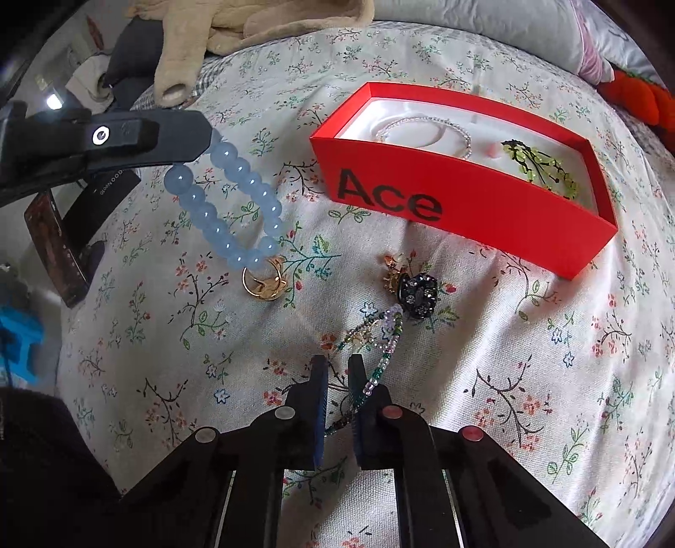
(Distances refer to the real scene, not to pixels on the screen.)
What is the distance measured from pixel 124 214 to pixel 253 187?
0.871ft

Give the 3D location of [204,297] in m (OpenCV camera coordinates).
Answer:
(-0.092, 0.000, 0.163)

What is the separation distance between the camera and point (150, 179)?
0.816 ft

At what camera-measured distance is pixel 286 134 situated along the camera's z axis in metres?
0.216

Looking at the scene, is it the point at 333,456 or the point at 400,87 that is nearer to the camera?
the point at 333,456

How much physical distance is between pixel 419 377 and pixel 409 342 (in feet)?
0.066

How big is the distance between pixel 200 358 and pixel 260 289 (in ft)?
0.196

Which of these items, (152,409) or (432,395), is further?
(152,409)

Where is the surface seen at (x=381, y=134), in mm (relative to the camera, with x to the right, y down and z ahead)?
(30, -112, 151)

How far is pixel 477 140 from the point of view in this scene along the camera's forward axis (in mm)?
129

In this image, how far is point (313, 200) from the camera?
0.179 metres

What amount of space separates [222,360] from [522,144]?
23.3 cm

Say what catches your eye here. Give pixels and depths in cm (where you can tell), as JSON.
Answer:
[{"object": "blue bead bracelet", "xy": [228, 211]}, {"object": "red box", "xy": [464, 202], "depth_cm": 12.1}, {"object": "small golden charm", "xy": [392, 270]}, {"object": "gold ring", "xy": [264, 283]}, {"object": "thin seed-bead bracelet", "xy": [385, 358]}]

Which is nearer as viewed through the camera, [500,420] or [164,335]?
[500,420]

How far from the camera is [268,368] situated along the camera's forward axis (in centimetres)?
13.8

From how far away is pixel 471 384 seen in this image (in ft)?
0.367

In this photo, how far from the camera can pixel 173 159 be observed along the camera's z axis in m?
0.063

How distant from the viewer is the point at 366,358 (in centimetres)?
13.4
